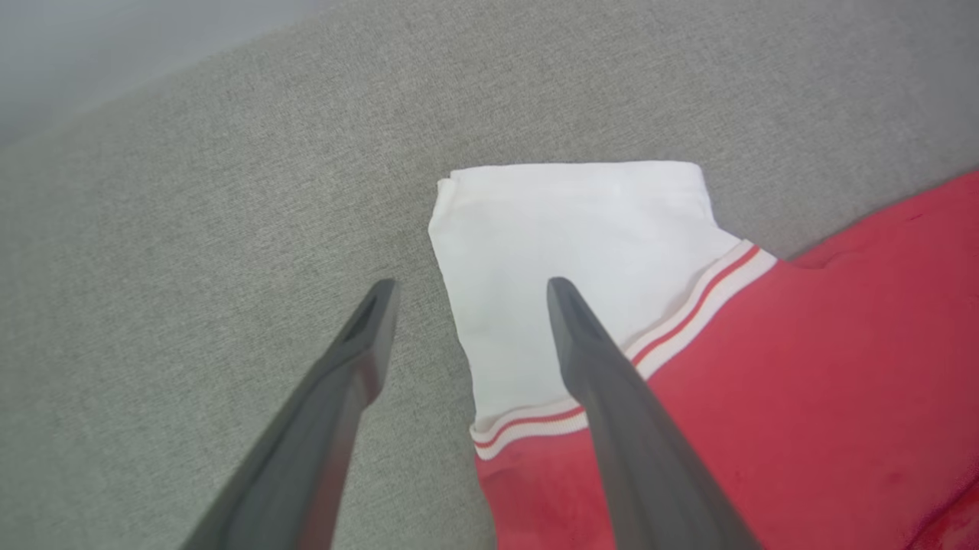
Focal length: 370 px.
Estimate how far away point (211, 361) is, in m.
0.167
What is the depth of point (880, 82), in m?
0.223
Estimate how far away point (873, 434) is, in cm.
18.8
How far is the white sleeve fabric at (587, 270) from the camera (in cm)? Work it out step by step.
Actual span ≈ 14.8 cm
Edges: (450, 303), (732, 236)
Span in pixels = √((732 - 450)² + (303 - 236)²) = 290 px
Distance = focal length × actual span / span in pixels = 370 × 14.8 / 290 = 18.9 cm
